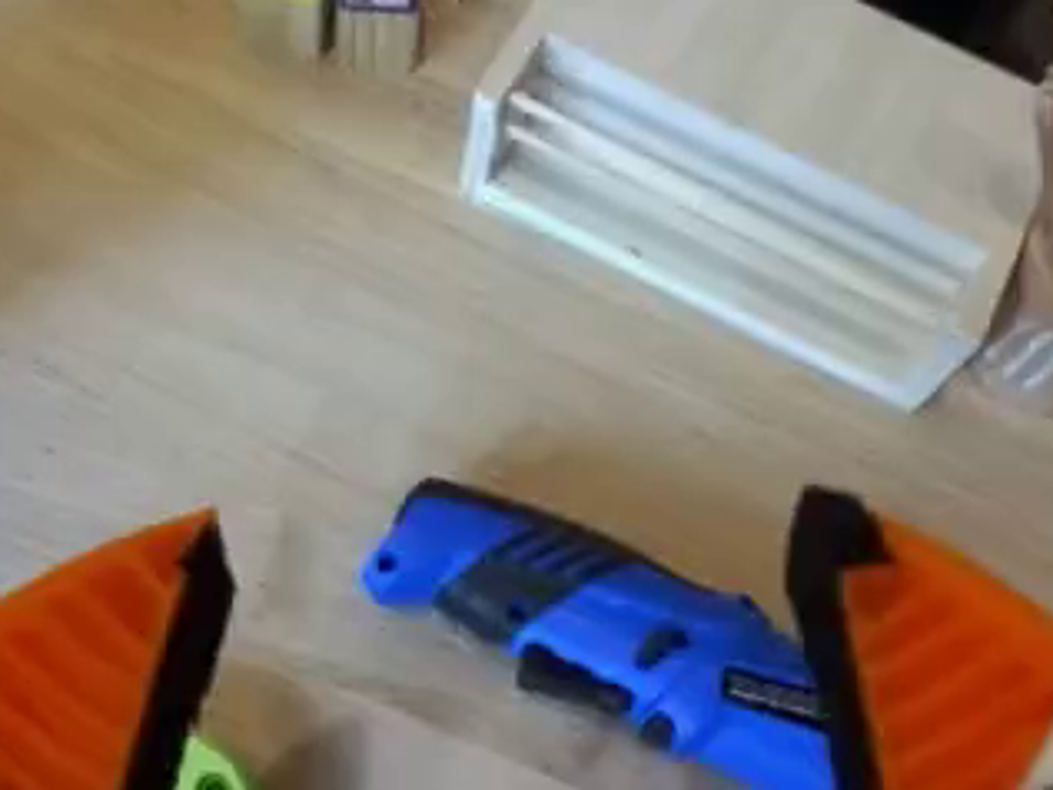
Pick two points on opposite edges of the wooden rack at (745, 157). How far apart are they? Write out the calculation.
True size ≈ 19.5 cm
Opposite edges: (520, 25), (1014, 270)
Size in pixels = √((1014 − 520)² + (270 − 25)²) = 551 px
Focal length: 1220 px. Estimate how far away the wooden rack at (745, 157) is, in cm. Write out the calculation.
Depth = focal length × true size ÷ size in pixels = 1220 × 19.5 ÷ 551 = 43.2 cm
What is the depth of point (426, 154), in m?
0.484
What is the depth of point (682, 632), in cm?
36.0
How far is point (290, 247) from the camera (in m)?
0.458
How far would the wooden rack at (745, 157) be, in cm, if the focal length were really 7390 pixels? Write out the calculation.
Depth = focal length × true size ÷ size in pixels = 7390 × 19.5 ÷ 551 = 261.5 cm
